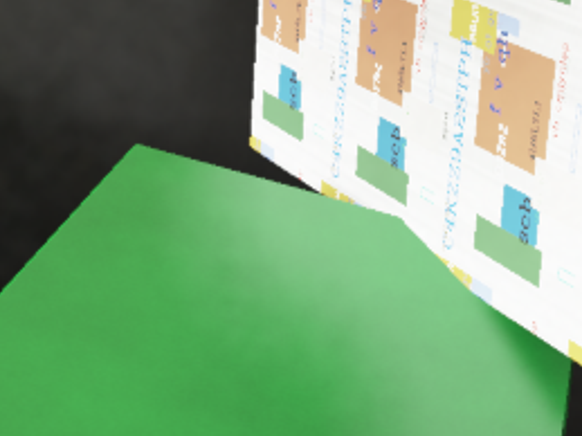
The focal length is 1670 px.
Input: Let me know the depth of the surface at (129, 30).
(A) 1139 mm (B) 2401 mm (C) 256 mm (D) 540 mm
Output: (D)
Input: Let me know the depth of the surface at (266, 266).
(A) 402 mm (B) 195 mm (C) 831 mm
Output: (A)
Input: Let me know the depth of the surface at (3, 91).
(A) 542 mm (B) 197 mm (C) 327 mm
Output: (A)
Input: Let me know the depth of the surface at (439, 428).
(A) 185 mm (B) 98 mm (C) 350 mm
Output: (C)
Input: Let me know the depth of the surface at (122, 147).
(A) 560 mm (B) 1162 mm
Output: (A)
